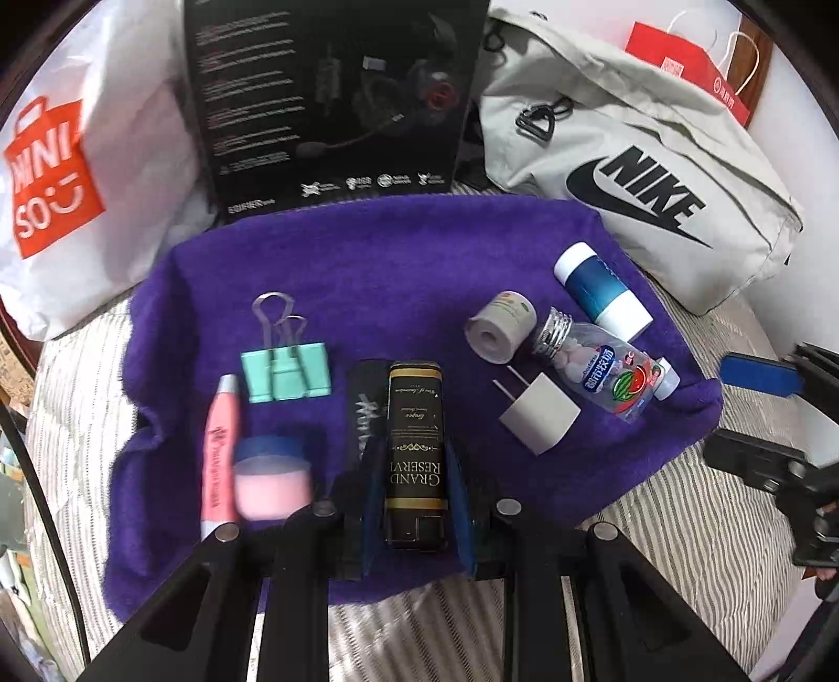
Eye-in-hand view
Prompt: If the green binder clip is pushed straight away from the tape roll, which way does the green binder clip slide in the image, left or right?
Response: Left

Prompt: Would a camera move just long enough to touch the black Grand Reserve lighter be too short to touch the tape roll?
Response: Yes

Prompt: After releasing the tape roll, which way in the camera image should the wrist move to get to the green binder clip, right or left?
Response: Left

Prompt: If an object at the centre and the grey Nike bag at pixel [645, 148] were listed from right to left, would the grey Nike bag at pixel [645, 148] be listed before or after the centre object?
Response: Before

Prompt: If the image is covered over from the bottom upward, is the black Grand Reserve lighter hidden before the tape roll?
Response: Yes

Prompt: Suppose the picture is shown in a mirror. Does the grey Nike bag at pixel [645, 148] then appear on the left?
Response: Yes

